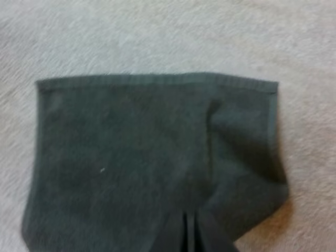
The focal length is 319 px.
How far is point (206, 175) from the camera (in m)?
0.294
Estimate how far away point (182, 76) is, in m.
0.310
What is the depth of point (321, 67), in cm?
30.2
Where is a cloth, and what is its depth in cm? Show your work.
Pixel: (132, 158)
Endpoints: (34, 162), (281, 162)
Size in pixels = 281 - 34 = 247 px
Physical size: about 23.6 cm
Depth = focal length * physical size / size in pixels = 319 * 23.6 / 247 = 30.5 cm
